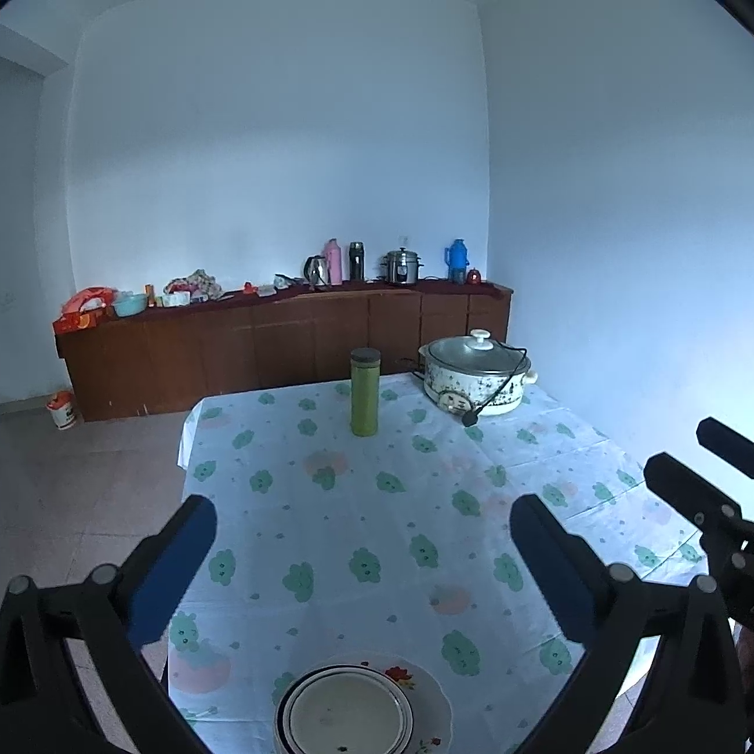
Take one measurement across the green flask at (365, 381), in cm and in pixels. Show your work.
Real size ≈ 19.7 cm
Edge pixels: (365, 348), (365, 437)
Size in pixels = 437 - 348 = 89 px
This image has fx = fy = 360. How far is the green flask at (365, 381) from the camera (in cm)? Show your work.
Distance from the camera = focal length * real size / size in pixels = 360 * 19.7 / 89 = 79.7 cm
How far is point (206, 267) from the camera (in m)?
2.414
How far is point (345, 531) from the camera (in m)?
0.543
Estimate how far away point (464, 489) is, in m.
0.626
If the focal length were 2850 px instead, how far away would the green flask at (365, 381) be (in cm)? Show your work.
Distance from the camera = focal length * real size / size in pixels = 2850 * 19.7 / 89 = 630.8 cm
